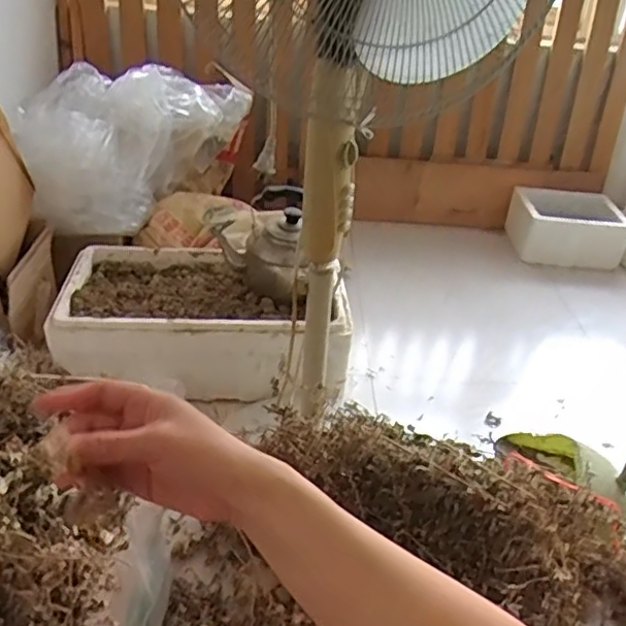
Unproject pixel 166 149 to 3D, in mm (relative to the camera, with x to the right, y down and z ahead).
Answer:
(-372, -416, 1676)

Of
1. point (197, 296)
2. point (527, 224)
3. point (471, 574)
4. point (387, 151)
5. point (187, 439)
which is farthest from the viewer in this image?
point (387, 151)

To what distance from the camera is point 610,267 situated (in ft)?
6.555

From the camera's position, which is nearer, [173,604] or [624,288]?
[173,604]

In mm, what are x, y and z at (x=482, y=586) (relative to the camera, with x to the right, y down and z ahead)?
(239, 387, 872)

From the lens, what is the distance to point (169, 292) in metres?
1.413

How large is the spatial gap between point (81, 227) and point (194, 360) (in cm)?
48.4

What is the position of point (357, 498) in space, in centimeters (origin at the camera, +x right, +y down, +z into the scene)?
(6.4, 26.7, 90.1)

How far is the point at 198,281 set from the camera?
145.9cm

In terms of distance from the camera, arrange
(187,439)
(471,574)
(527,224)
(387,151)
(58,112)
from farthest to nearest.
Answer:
(387,151), (527,224), (58,112), (471,574), (187,439)

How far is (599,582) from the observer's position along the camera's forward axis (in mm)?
958

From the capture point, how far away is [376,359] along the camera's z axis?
209.3cm

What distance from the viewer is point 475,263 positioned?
2011 mm

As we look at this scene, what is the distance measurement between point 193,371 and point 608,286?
54.52 inches

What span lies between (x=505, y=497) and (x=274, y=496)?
58.2 cm

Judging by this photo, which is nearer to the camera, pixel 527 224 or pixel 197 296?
pixel 197 296

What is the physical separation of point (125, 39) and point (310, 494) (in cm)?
194.0

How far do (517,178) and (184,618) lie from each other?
184.0cm

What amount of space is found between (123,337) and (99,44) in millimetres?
1200

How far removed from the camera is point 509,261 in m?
2.021

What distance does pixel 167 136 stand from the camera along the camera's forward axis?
1.669 meters

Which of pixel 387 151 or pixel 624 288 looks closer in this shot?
pixel 624 288

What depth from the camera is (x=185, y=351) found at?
1.265 metres
